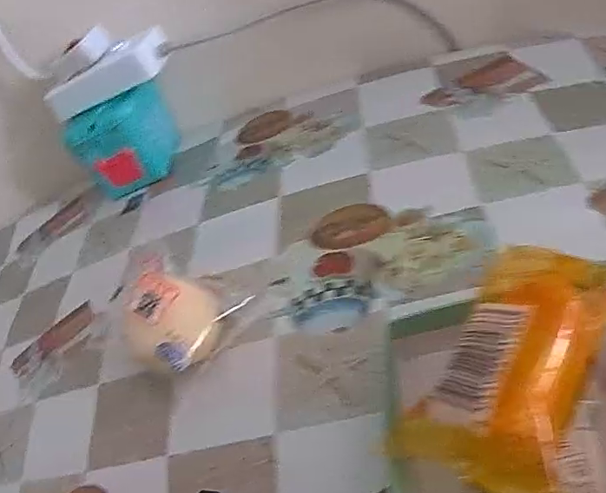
Quick one: depth of the teal box seen at x=121, y=136?
1. 451 centimeters 2. 95 centimeters 3. 44 centimeters 4. 208 centimeters
3.
Quick one: depth of the orange bag seen at x=525, y=362?
1. 35 centimeters 2. 75 centimeters 3. 16 centimeters
3.
Quick one: depth of the point at x=343, y=205?
1. 61 centimeters 2. 36 centimeters
2.
Quick one: depth of the point at x=42, y=75?
1. 44 centimeters 2. 11 centimeters 3. 87 centimeters 4. 22 centimeters
1.
Quick one: depth of the point at x=379, y=193?
1. 59 centimeters 2. 99 centimeters 3. 35 centimeters
3.
Quick one: depth of the point at x=589, y=435?
1. 18 centimeters 2. 11 centimeters 3. 45 centimeters 4. 28 centimeters
1.
Okay, the point at x=603, y=274 versus the point at x=487, y=95: which one's closer to the camera?
1. the point at x=487, y=95 2. the point at x=603, y=274
2.
Range to the point at x=602, y=172?
1. 30 centimeters 2. 15 centimeters
1.
